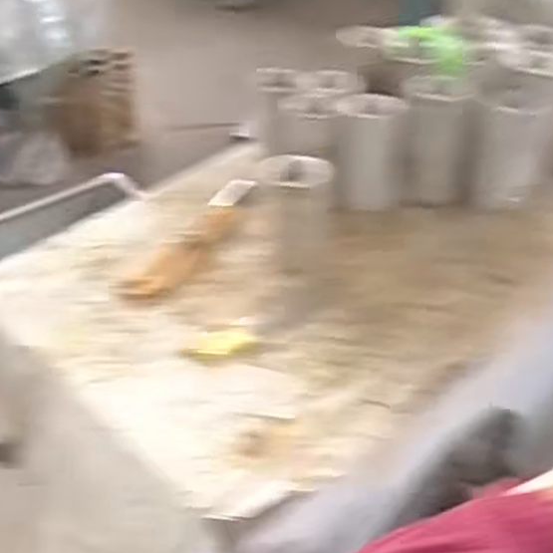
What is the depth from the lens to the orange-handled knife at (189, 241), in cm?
62.4
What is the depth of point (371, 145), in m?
0.604
